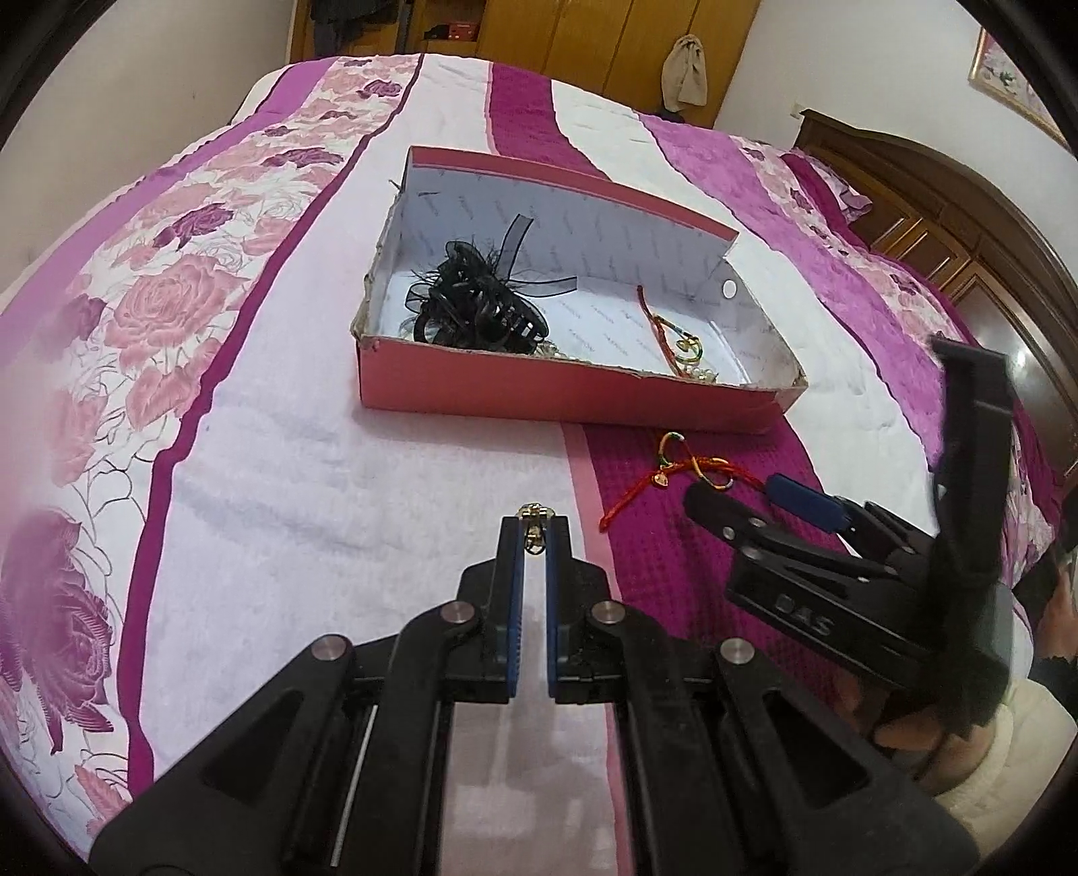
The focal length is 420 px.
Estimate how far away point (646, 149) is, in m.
0.833
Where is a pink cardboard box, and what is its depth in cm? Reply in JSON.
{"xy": [604, 232], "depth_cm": 29.5}
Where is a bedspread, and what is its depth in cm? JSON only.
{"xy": [219, 509], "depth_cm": 13.7}
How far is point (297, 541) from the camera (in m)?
0.142
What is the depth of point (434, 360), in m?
0.170
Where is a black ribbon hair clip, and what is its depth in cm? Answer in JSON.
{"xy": [465, 305], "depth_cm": 20.3}
